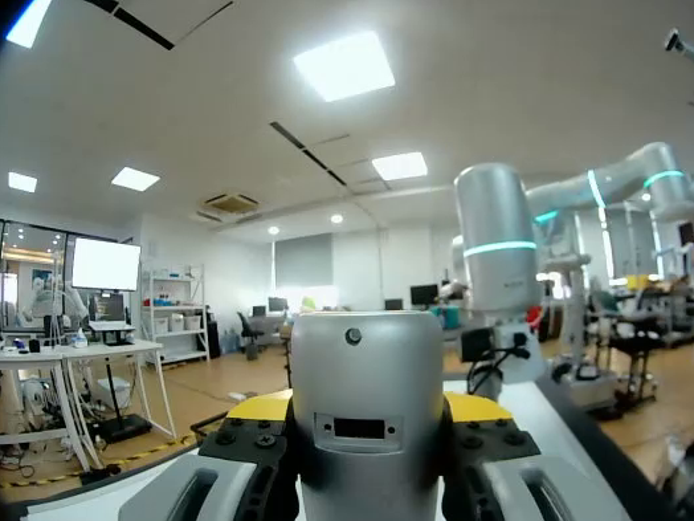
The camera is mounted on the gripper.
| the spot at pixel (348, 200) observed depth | 4.38 m |
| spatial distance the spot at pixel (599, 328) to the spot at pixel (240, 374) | 4.37 m |
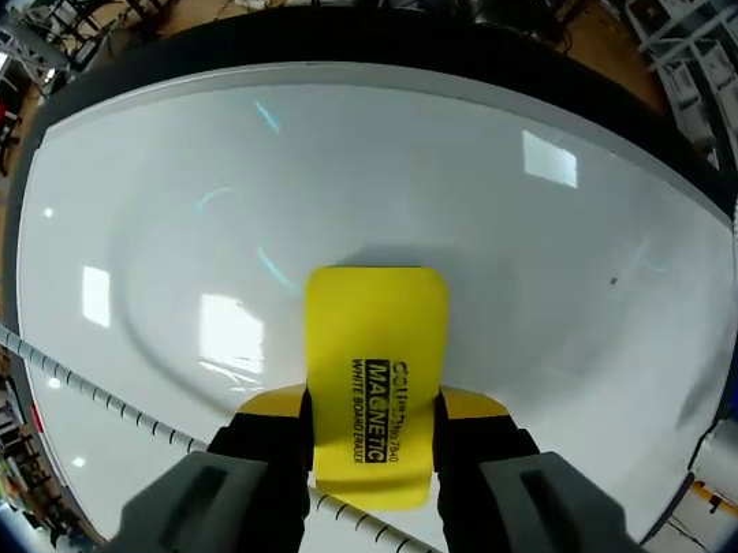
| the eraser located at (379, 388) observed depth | 0.09 m |
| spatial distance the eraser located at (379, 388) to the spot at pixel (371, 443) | 0.02 m |
